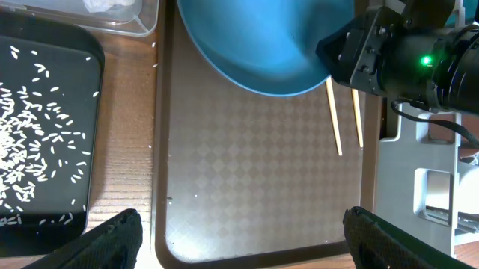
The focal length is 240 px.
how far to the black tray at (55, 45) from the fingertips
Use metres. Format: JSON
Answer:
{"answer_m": 0.241}
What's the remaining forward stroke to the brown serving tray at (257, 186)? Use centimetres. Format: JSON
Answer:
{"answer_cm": 16.8}
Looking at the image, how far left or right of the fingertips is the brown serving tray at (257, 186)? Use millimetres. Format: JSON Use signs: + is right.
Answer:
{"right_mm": 19}
